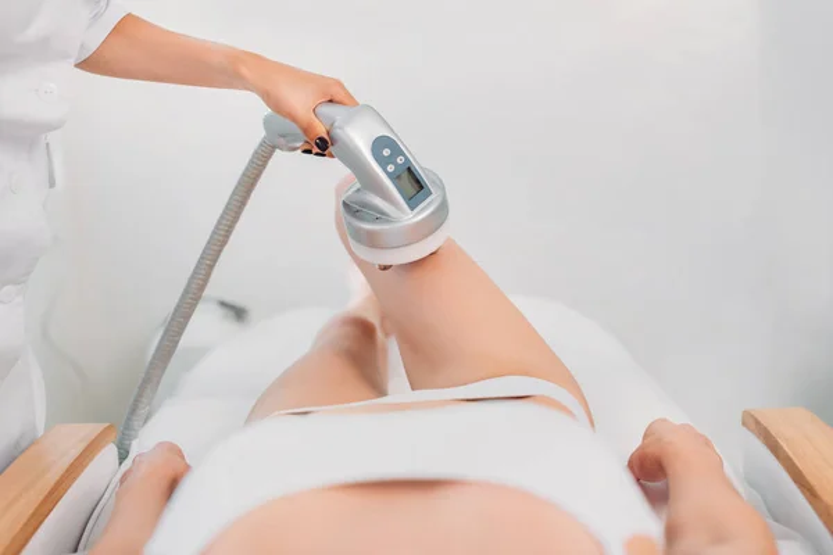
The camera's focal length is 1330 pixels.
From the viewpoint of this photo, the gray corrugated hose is 1.75 m away.
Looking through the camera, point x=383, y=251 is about 1.50 m away.
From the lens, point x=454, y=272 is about 1.56 m away.
